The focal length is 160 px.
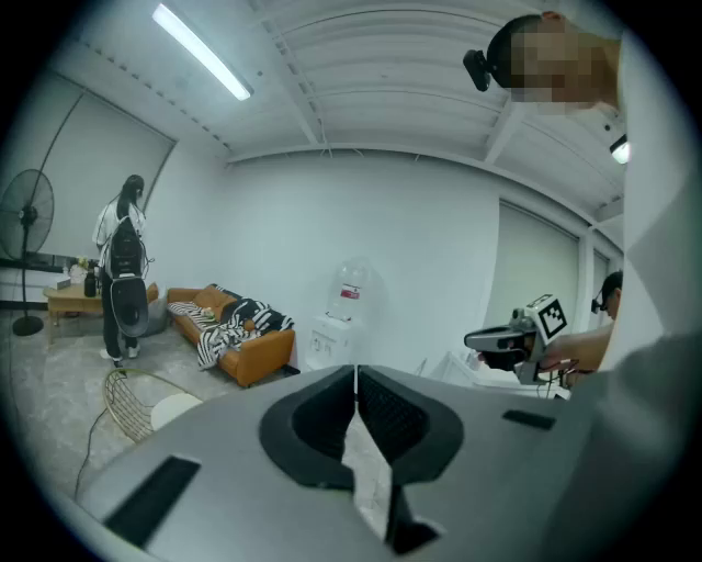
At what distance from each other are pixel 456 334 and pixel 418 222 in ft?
3.741

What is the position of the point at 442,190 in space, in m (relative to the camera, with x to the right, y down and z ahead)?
(0.912, -0.951, 1.487)

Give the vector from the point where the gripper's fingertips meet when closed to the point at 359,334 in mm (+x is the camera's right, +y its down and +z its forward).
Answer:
(34, 462, 1468)

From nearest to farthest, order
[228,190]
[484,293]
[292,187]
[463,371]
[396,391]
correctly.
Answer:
[396,391]
[463,371]
[484,293]
[292,187]
[228,190]

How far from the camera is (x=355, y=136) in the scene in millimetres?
1563

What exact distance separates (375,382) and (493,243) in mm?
1911

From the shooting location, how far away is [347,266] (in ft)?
4.440

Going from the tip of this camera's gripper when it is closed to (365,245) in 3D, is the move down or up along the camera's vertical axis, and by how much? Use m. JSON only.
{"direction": "up", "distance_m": 0.414}

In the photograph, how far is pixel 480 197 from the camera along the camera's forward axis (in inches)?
54.88

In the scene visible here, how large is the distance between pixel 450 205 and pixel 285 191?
1933 millimetres

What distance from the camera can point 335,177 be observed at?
174.8 centimetres

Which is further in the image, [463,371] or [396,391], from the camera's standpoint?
[463,371]

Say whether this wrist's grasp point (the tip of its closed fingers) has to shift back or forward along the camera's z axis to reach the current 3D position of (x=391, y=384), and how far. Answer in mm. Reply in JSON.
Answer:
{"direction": "back", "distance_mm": 30}

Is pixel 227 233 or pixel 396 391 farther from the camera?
pixel 227 233

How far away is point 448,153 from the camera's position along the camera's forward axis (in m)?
1.352

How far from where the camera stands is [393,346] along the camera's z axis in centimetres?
150.7

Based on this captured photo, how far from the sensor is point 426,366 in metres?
1.424

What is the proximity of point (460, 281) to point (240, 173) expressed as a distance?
11.253 ft

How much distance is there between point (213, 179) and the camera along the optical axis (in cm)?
198.8

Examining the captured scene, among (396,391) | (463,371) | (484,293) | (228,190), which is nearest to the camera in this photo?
(396,391)

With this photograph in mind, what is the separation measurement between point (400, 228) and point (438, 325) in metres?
0.992

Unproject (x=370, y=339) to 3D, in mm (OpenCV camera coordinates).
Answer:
(148, 565, 1557)

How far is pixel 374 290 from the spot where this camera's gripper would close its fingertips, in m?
1.477

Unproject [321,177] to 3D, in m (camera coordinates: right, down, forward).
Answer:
(-0.396, -1.255, 1.785)

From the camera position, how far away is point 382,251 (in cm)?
158.3

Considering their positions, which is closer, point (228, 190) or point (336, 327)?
point (336, 327)

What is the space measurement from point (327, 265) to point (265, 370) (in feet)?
3.928
